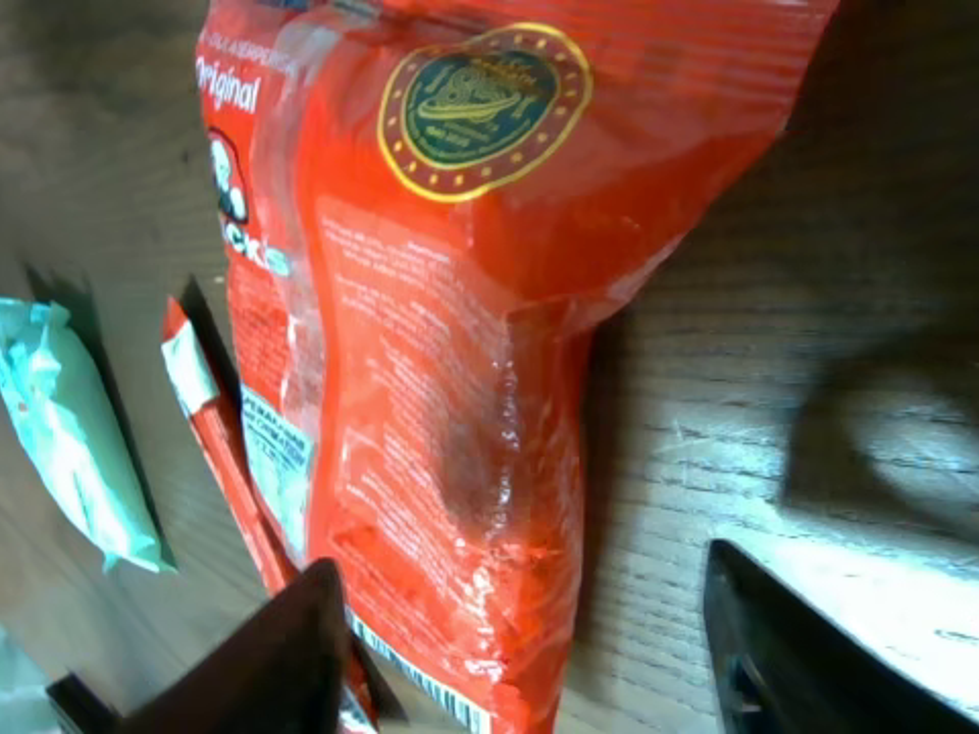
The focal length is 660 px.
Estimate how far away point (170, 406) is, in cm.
24.6
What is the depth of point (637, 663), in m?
0.133
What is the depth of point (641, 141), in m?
0.071
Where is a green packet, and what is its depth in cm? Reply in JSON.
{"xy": [45, 370], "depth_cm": 25.7}
